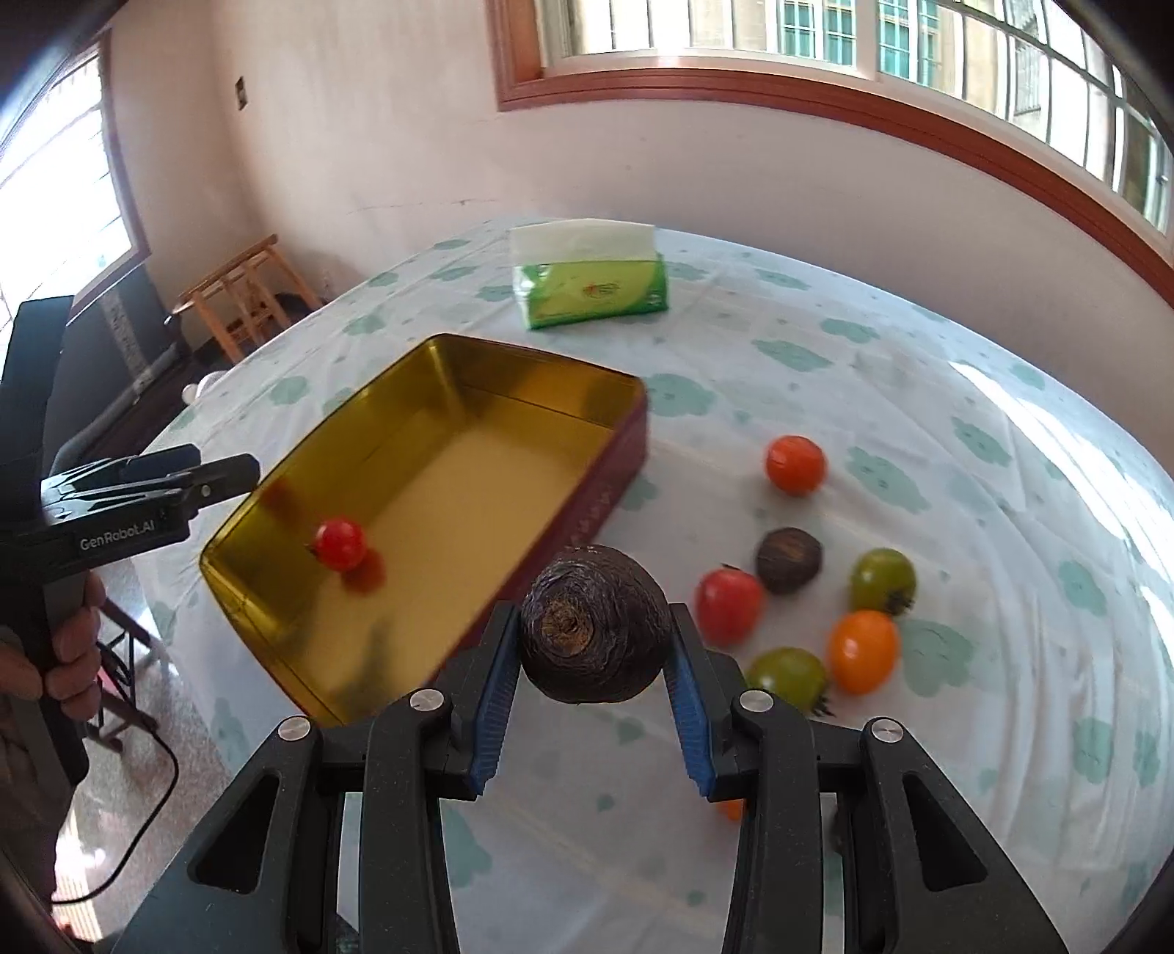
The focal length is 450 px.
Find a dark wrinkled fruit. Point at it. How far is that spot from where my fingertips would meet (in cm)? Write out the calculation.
Where the fingertips would meet: at (592, 621), depth ≈ 12.9 cm
Dark wrinkled fruit: at (596, 624), depth ≈ 10.3 cm
Forward = object depth − fingertip depth = 10.3 − 12.9 = -2.6 cm
Right of the fingertips ≈ 0.1 cm
Down from the fingertips ≈ -0.7 cm
Distance = √(forward² + right² + down²) = √((-2.6)² + 0.1² + (-0.7)²) = 2.7 cm
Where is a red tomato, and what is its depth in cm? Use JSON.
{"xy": [728, 606], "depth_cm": 18.4}
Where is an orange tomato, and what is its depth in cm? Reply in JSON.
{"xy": [863, 652], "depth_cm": 15.9}
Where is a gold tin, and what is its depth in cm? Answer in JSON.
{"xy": [623, 478], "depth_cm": 24.6}
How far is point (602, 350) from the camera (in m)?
0.361
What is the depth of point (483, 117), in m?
0.781
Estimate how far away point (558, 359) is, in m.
0.271
